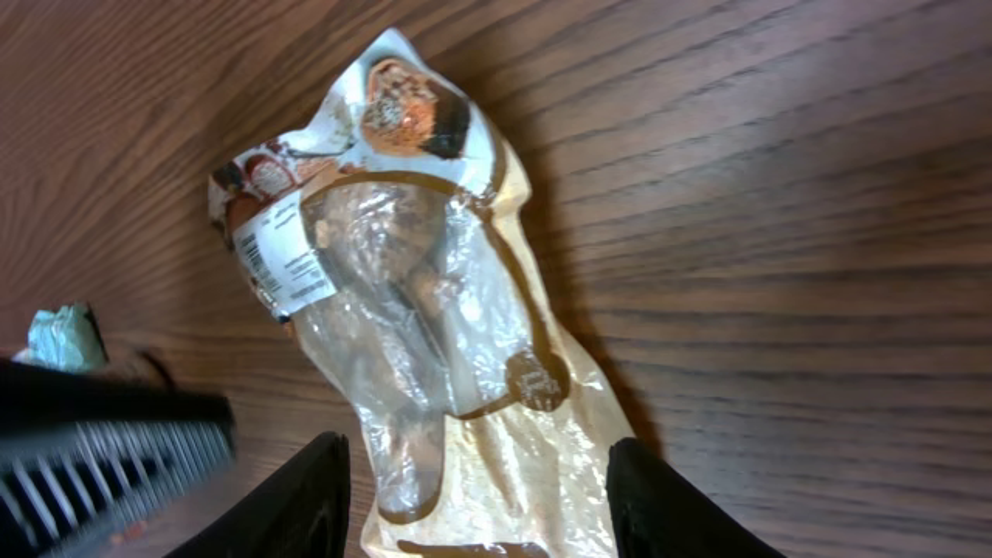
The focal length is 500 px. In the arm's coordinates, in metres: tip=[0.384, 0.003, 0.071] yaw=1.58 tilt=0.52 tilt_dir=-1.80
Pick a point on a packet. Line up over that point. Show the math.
Packet: at (366, 206)
Where the gripper would land: (613, 319)
Offset right in the picture ~ -0.075 m
Offset up in the picture ~ 0.035 m
Picture right, in the arm's axes = (cos(yaw), sin(yaw)) = (cos(1.58), sin(1.58)) = (-0.009, 1.000)
Picture up, in the arm's axes = (-sin(yaw), cos(yaw)) = (-1.000, -0.009)
Move = offset right * picture right + offset up * picture up = -0.075 * (-0.009, 1.000) + 0.035 * (-1.000, -0.009) = (-0.034, -0.075) m
Goal = tip + move = (0.384, 0.003) + (-0.034, -0.075) = (0.350, -0.072) m
Distance to move = sqrt((-0.034)**2 + (-0.075)**2) = 0.082 m
Lined up before moving (within 0.02 m)? 0.082 >= 0.02, so no
